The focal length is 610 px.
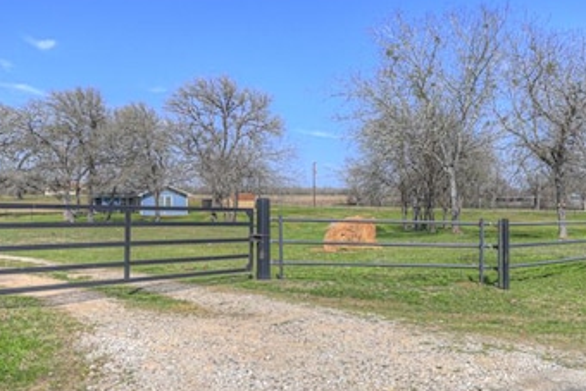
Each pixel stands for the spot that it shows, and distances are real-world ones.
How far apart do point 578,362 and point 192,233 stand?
84.2ft

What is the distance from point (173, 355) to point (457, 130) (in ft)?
89.1

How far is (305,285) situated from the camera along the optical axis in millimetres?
11061

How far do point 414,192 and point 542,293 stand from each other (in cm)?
2883

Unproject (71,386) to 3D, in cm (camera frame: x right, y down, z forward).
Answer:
(-178, 156, 513)

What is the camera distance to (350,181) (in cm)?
4825

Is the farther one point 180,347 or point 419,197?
point 419,197

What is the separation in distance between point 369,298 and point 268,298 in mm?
1637

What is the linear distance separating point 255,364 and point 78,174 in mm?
50813

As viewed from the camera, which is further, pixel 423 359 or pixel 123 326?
pixel 123 326

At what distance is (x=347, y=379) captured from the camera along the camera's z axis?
5.16 meters

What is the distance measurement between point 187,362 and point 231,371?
514 mm

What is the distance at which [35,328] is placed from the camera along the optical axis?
23.2 ft

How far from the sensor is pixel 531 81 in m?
29.0

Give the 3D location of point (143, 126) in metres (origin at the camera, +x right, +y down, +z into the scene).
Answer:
(-12.48, -5.83, 53.11)

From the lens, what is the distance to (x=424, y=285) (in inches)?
437

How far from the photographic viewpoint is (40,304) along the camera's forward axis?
8.83m

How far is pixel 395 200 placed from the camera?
50.0m

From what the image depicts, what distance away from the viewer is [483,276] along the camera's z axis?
11.3m

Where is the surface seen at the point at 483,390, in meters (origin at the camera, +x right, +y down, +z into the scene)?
(1.55, 1.58, 4.84)

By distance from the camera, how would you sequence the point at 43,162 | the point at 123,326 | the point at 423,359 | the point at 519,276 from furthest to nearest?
the point at 43,162 > the point at 519,276 > the point at 123,326 > the point at 423,359

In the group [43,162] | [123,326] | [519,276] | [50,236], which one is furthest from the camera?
[43,162]

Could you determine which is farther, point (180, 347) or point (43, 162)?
point (43, 162)
